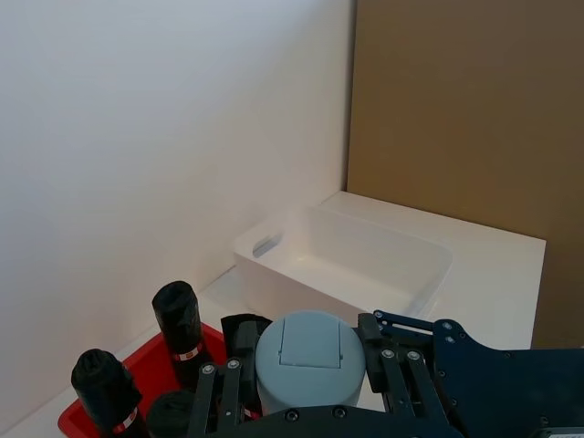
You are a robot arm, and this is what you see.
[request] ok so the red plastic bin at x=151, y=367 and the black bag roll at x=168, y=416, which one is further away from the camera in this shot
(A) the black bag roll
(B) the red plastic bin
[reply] (B) the red plastic bin
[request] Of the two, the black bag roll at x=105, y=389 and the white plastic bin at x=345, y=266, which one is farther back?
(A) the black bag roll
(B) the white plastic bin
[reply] (B) the white plastic bin
